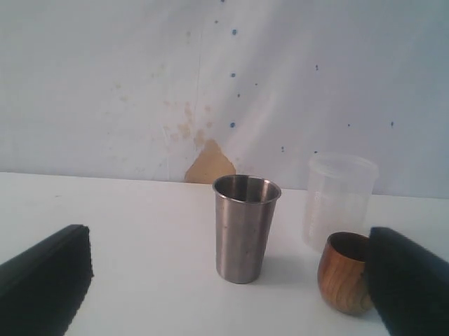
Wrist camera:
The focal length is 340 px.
Q1. Work out how much the end effector should move sideways and vertically to point at the wooden cup at (342, 283). No need to be exact.
A1. 132mm to the right and 204mm down.

Q2. How far forward, along the gripper's axis, is the wooden cup at (342, 283) from the tips of the jaws? No need to be exact.
A2. About 215mm.

